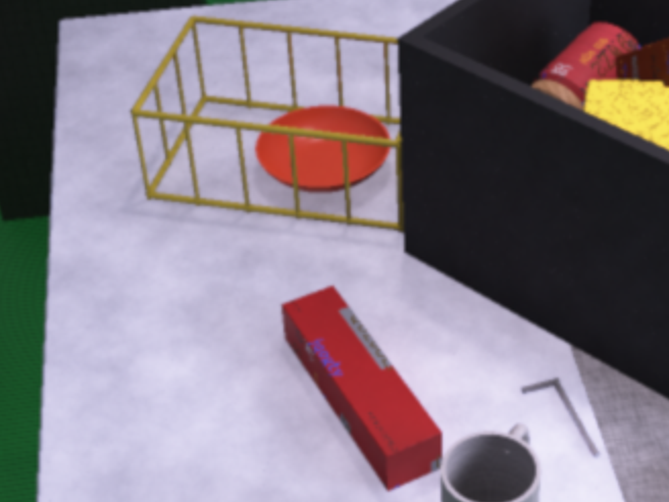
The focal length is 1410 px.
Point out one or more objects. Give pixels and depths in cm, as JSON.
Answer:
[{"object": "bowl", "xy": [321, 154], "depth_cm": 133.5}]

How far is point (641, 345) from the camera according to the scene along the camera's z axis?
1068mm

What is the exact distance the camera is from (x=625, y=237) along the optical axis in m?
1.018

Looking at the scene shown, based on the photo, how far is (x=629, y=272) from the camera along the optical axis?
1034mm

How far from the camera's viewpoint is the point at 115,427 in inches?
43.11

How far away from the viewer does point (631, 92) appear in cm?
106.2

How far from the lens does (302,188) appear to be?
1266 millimetres

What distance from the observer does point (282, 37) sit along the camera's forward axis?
4.916ft

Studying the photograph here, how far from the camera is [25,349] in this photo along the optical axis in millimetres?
2273
